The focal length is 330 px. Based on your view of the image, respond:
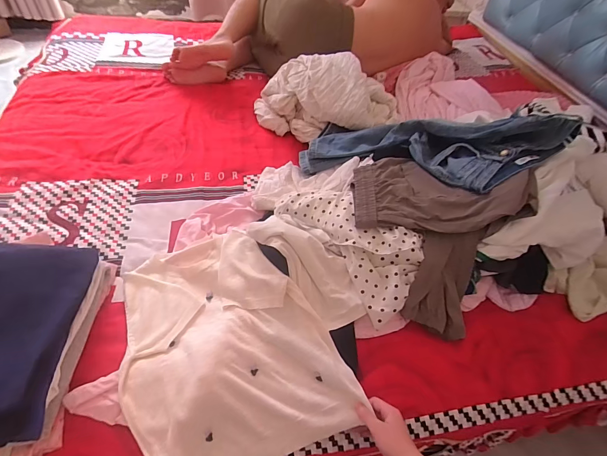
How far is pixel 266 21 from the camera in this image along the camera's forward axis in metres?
1.31

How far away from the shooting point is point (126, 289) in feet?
2.39

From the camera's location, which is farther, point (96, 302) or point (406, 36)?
point (406, 36)

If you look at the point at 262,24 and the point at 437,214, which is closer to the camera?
the point at 437,214

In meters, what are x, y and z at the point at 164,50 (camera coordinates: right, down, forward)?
(-0.630, -0.804, 1.506)

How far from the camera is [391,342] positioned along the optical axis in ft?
2.30

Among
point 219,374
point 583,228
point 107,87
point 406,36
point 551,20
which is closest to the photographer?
point 219,374

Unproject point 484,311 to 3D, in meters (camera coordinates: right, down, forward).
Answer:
(0.414, 0.192, 0.774)

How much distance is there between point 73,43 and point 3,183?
0.89 metres

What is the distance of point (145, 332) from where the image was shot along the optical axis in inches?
25.88

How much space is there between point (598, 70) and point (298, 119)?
1243 millimetres

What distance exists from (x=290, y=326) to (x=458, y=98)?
3.521 feet

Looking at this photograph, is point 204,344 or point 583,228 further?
point 583,228

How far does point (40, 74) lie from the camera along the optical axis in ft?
4.13

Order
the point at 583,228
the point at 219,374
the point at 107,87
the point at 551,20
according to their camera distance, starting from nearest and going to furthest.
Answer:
the point at 219,374 → the point at 583,228 → the point at 107,87 → the point at 551,20

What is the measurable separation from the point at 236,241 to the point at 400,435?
0.49m

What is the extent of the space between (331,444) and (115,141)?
1.02m

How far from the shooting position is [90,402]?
561 millimetres

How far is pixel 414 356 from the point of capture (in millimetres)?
695

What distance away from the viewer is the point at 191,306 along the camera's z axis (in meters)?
0.70

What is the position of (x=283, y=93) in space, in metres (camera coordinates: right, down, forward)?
(-0.068, -0.450, 1.120)

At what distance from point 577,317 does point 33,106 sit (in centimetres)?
168.9

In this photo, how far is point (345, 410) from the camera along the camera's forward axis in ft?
2.02
